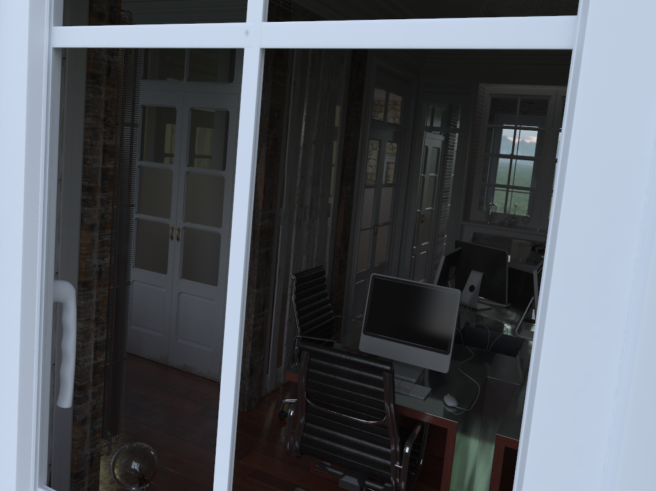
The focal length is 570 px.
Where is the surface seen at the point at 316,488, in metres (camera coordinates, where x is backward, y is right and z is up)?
(-3.19, -0.06, -1.33)

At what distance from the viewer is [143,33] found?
56 centimetres

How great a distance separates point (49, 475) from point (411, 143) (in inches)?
184

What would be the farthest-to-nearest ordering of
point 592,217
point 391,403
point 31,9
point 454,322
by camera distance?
point 454,322 → point 391,403 → point 31,9 → point 592,217

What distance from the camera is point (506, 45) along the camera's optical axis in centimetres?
41

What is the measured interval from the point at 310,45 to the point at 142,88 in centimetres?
435

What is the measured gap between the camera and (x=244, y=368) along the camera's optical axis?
12.9 feet

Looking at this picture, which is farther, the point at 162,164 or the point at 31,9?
the point at 162,164

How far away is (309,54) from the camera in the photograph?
4064mm

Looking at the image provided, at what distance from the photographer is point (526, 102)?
19.5ft

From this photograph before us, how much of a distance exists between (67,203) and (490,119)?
189 inches

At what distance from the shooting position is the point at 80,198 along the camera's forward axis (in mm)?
2590

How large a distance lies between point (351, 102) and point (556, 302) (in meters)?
4.53

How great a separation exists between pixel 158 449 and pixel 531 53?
4.73 metres

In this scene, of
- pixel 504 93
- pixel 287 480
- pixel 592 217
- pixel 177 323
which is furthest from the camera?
pixel 504 93

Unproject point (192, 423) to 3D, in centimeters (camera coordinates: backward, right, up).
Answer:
(-377, -88, -116)

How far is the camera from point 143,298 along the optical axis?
4.70 meters

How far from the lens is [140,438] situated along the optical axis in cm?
353

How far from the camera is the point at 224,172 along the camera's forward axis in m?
4.18

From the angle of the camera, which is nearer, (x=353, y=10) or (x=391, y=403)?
(x=391, y=403)

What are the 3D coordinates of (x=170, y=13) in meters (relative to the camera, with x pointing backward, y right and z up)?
(-4.26, -1.21, 1.78)

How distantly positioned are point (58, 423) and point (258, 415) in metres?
1.53
